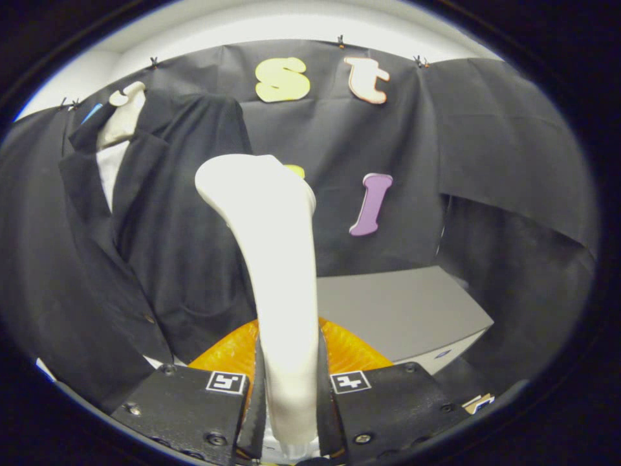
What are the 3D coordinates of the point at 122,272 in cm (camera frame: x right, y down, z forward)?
(-31.3, 7.2, 24.4)

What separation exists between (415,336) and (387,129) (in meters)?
0.772

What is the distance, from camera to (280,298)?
109 mm

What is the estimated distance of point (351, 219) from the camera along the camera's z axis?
814mm

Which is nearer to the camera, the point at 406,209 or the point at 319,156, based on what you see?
the point at 319,156

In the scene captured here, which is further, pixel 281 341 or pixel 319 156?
pixel 319 156

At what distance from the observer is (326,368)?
0.075m

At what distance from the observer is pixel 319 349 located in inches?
3.75

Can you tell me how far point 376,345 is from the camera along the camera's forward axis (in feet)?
1.096

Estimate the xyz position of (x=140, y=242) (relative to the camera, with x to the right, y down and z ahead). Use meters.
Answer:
(-0.257, 0.013, 0.246)

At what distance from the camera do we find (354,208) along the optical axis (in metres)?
0.795

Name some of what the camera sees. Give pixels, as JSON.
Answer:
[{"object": "pale hanger", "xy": [123, 119]}, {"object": "garment steamer", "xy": [274, 259]}]

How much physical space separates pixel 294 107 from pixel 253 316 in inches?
28.02

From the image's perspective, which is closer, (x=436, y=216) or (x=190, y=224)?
(x=190, y=224)

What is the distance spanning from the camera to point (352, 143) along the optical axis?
682 mm

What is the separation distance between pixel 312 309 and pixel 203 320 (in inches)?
11.27

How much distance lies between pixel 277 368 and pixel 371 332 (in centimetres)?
34.6

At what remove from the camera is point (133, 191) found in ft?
0.700
